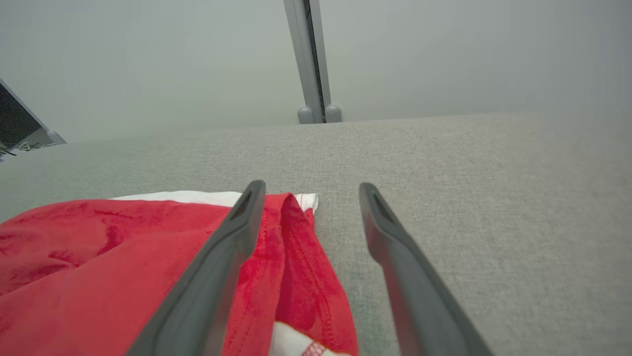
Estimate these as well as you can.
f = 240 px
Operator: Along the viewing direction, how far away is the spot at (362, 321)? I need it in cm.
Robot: 13.2
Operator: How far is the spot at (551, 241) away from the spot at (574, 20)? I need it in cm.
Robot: 47.9
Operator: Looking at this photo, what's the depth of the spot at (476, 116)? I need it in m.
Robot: 0.286
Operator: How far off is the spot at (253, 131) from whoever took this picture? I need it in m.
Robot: 0.329
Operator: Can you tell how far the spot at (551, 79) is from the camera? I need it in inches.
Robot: 17.6
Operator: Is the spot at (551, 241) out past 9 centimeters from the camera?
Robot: yes
